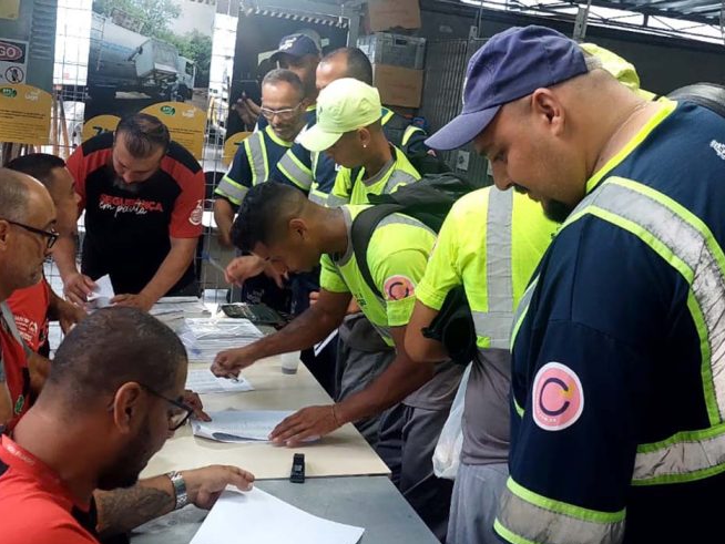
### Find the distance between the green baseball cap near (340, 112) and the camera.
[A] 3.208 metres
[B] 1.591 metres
A

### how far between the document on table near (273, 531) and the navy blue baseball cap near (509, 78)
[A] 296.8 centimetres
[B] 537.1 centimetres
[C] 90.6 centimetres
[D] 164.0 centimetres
C

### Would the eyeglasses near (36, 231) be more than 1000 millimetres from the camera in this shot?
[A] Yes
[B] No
A

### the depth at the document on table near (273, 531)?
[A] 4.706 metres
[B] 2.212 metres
B

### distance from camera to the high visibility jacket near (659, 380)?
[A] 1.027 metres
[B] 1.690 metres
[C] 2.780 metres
B

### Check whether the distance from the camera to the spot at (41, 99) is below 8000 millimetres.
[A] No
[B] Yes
B

